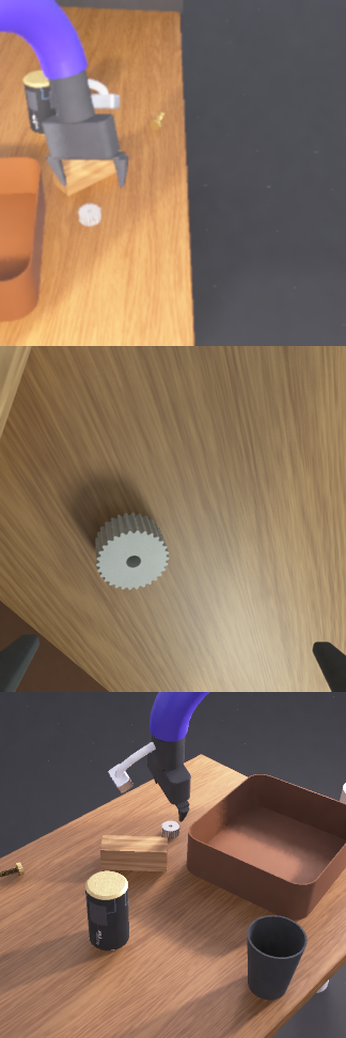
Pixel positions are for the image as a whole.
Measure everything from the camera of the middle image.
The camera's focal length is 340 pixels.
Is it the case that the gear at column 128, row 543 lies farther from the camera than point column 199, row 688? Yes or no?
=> no
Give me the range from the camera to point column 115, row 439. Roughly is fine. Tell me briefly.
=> Along the camera's viewing axis, point column 115, row 439 is 16 centimeters out.
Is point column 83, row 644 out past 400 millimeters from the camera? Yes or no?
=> no
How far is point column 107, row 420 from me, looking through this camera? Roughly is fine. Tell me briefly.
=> Measured from the camera, point column 107, row 420 is 15 centimeters away.
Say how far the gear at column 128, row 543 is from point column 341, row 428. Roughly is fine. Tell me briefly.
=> Straight-line distance, the gear at column 128, row 543 to point column 341, row 428: 13 centimeters.
